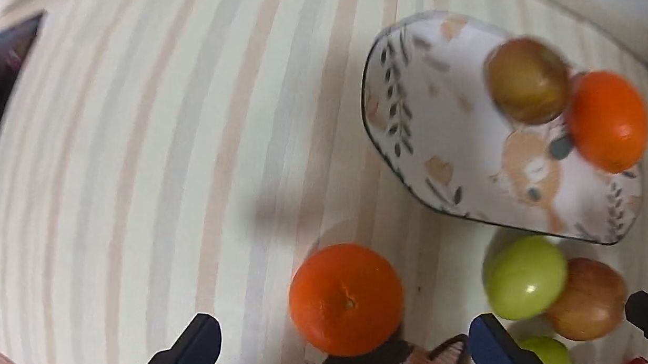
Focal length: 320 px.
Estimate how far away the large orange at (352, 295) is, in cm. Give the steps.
Actual span ≈ 6.0 cm
Edge pixels: (299, 331), (393, 269)
Apparent span = √((393 - 299)² + (331 - 269)²) = 113 px
Distance = focal length × actual span / apparent span = 320 × 6.0 / 113 = 17.0 cm
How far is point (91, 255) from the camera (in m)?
0.191
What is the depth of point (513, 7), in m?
0.236
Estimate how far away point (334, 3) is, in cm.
22.0
